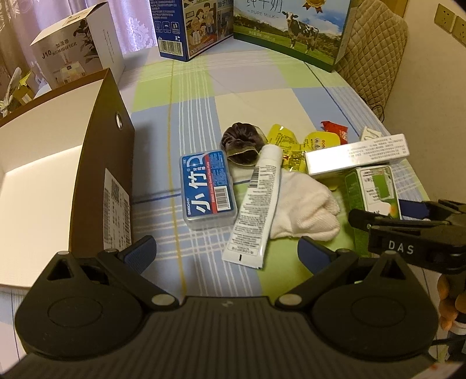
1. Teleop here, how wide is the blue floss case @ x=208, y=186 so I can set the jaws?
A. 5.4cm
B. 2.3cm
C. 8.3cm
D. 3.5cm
A
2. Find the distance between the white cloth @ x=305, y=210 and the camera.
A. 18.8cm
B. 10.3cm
A
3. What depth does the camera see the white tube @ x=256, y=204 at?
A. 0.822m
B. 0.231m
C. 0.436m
B
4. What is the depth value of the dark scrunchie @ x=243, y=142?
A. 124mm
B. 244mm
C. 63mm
B
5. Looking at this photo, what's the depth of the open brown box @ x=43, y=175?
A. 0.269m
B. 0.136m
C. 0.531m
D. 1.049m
A
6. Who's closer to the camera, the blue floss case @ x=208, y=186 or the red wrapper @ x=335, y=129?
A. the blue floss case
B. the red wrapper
A
